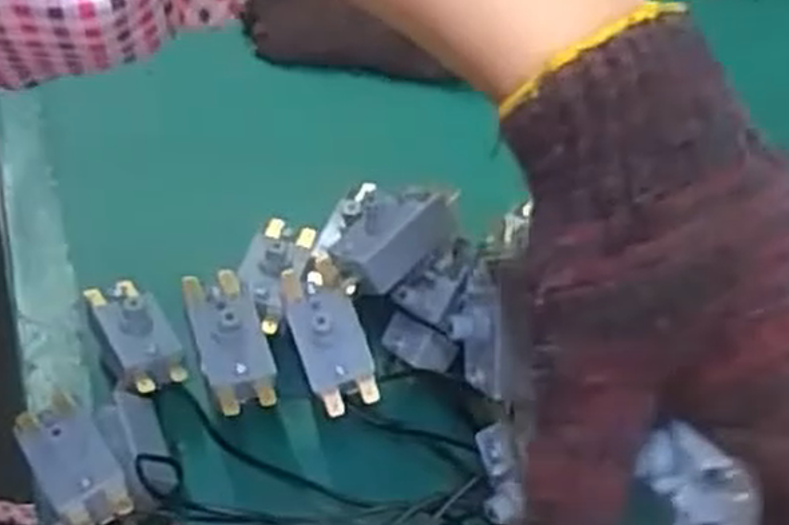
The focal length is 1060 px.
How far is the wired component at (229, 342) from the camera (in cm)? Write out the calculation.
Edge pixels: (196, 276), (235, 415)
Physical size ≈ 6.0 cm
Size in pixels = √((235 - 196)² + (415 - 276)²) = 144 px
Distance = focal length × physical size / size in pixels = 1060 × 6.0 / 144 = 44.2 cm
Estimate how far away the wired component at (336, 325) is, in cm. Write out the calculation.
Edge pixels: (314, 252), (370, 405)
Physical size ≈ 6.7 cm
Size in pixels = √((370 - 314)² + (405 - 252)²) = 163 px
Distance = focal length × physical size / size in pixels = 1060 × 6.7 / 163 = 43.6 cm
